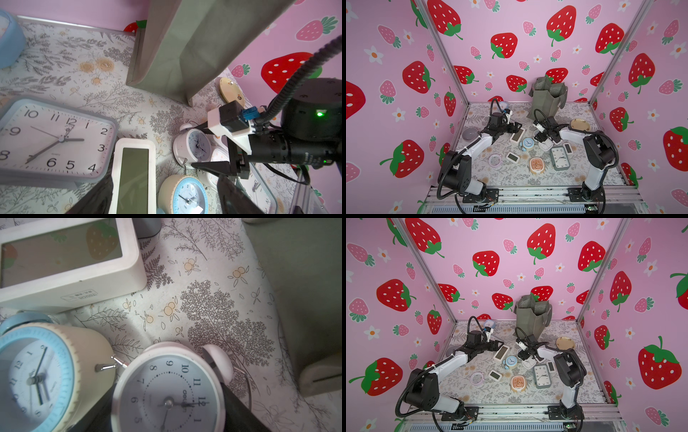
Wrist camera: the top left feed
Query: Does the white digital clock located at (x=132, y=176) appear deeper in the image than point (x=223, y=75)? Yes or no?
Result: No
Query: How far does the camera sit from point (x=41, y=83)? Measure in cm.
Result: Around 22.8 cm.
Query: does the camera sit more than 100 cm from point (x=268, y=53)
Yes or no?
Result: No
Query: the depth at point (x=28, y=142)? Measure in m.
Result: Roughly 0.186 m.
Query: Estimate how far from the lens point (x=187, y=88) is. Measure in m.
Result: 0.354 m from the camera.
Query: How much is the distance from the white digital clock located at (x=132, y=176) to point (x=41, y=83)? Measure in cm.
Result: That's roughly 24.0 cm.
